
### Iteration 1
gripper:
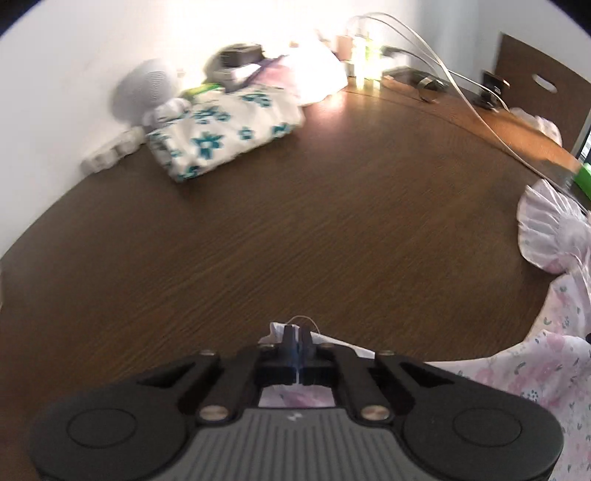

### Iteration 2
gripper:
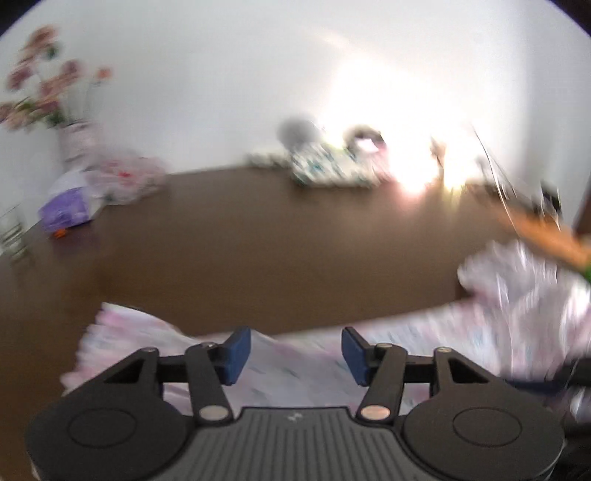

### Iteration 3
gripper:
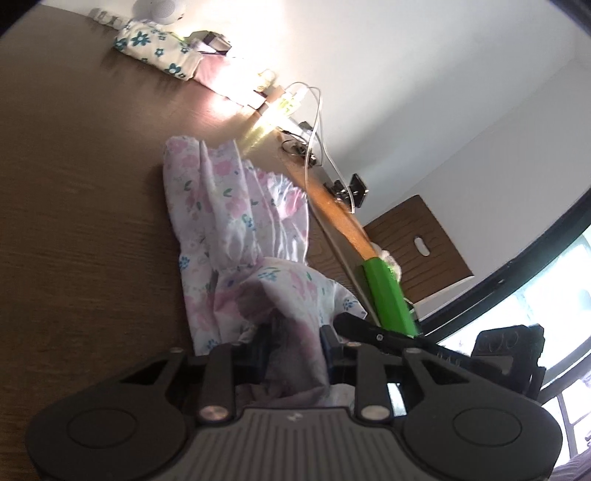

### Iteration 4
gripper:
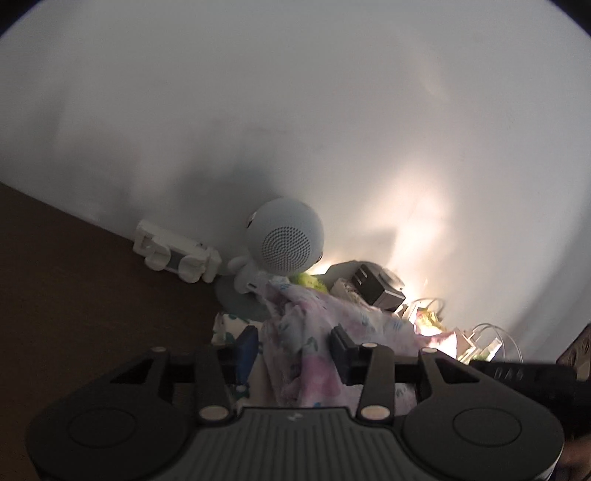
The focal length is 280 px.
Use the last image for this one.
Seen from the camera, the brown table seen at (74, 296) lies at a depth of 16.5 centimeters.
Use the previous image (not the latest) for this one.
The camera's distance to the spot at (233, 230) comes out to 15.7 centimeters.
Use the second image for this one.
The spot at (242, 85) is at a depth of 60.0 centimeters.
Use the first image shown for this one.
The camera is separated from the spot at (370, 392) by 6.7 centimeters.
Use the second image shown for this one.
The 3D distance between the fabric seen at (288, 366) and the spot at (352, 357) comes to 5.6 centimeters.
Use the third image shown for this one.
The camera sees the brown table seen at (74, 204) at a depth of 12.4 centimeters.
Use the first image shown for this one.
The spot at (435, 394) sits 6.1 centimeters from the camera.
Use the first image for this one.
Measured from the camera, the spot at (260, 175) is 27.3 centimeters away.
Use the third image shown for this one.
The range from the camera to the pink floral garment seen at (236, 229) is 15.8 centimeters.
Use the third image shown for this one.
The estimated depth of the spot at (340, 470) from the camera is 4.2 centimeters.
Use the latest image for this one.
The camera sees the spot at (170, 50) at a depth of 18.7 centimeters.
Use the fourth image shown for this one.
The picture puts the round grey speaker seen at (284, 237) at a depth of 24.9 centimeters.
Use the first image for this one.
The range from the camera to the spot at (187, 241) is 23.1 centimeters.
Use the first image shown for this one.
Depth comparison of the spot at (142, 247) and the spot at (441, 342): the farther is the spot at (142, 247).
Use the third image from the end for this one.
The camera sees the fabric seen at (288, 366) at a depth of 15.9 centimeters.
